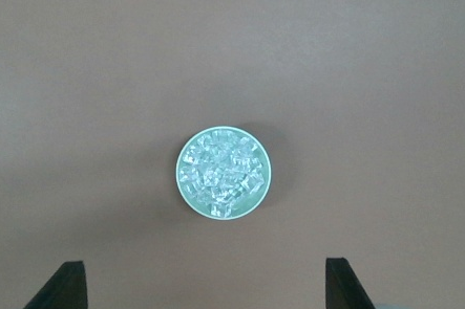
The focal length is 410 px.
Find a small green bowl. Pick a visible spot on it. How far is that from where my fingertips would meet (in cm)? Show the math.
Where the fingertips would meet: at (206, 266), depth ≈ 16.4 cm
Small green bowl: at (250, 201), depth ≈ 58.1 cm
Forward = object depth - fingertip depth = 58.1 - 16.4 = 41.7 cm
Right of the fingertips ≈ 3.5 cm
Down from the fingertips ≈ 5.9 cm
Total distance = √(forward² + right² + down²) = √(41.7² + 3.5² + 5.9²) = 42.3 cm
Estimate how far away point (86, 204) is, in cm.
63.3
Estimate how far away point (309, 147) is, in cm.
61.9
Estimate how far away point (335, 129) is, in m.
0.616
